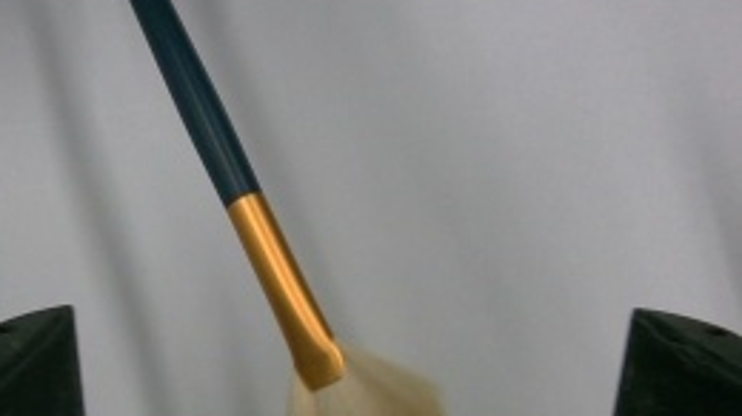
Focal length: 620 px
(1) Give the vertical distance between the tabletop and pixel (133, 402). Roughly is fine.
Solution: 0 millimetres
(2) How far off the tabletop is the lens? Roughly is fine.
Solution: 174 millimetres
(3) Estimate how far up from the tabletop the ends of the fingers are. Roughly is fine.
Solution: 63 millimetres
